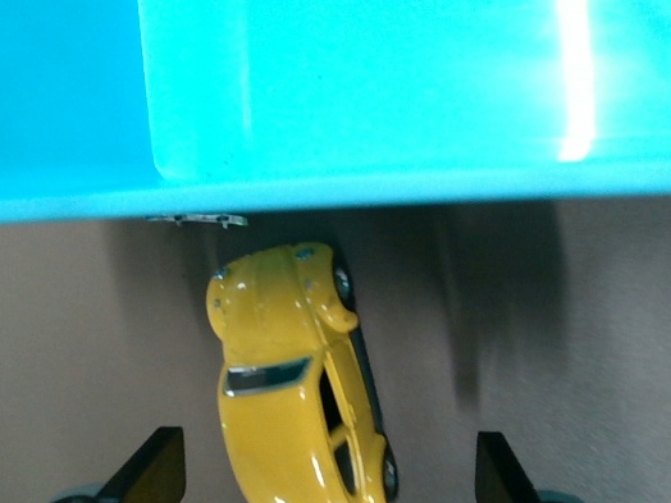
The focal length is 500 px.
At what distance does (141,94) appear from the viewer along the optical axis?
181 millimetres

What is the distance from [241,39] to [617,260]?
14.3 centimetres

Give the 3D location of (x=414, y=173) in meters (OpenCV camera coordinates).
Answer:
(0.016, -0.015, 0.098)

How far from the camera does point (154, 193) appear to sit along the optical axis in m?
0.103

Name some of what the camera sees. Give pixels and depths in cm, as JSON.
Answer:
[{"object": "toy car", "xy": [297, 396], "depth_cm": 15.0}, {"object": "turquoise bin", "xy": [461, 74], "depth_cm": 15.4}]

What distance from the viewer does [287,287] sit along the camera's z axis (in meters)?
0.162

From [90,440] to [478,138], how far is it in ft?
0.666

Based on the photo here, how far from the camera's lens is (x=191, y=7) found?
178 mm

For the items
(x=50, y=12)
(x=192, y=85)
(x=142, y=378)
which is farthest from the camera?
(x=142, y=378)

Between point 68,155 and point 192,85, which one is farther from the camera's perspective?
point 192,85

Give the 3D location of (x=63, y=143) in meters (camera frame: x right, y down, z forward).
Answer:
(-0.079, -0.031, 0.149)

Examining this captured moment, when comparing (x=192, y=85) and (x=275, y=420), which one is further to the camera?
(x=192, y=85)

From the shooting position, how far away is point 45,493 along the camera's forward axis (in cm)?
23.1

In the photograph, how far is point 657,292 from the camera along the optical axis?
143 millimetres

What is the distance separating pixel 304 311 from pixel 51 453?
15.4cm

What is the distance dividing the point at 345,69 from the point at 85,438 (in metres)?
0.189

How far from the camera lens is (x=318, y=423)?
0.150 metres

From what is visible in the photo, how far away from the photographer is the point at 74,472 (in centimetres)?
22.4
